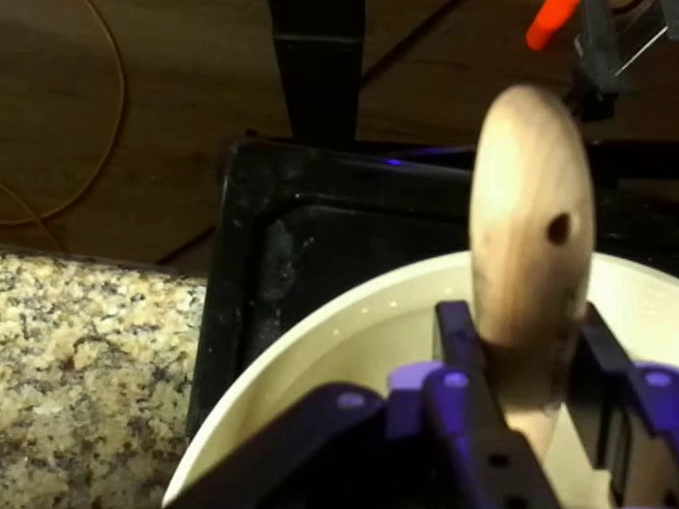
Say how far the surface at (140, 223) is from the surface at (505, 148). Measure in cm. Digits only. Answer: 119.4
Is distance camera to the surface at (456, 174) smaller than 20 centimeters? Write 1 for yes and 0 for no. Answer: 0
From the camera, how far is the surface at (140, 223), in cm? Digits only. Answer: 127.1
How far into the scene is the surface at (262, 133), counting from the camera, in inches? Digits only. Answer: 50.9
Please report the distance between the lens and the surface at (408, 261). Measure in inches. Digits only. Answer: 13.9
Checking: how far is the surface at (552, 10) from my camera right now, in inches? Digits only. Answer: 20.8
